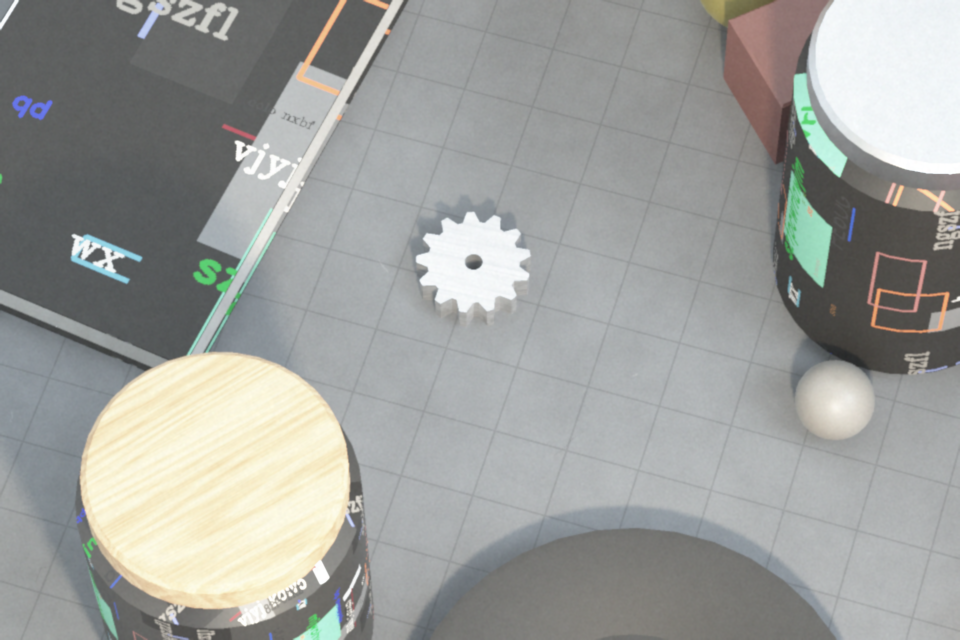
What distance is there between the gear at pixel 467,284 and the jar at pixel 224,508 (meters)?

0.2

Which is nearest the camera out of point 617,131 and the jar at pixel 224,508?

jar at pixel 224,508

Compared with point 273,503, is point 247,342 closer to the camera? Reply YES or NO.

NO

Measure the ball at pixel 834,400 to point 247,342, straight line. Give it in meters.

0.2

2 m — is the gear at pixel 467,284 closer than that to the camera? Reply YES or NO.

YES

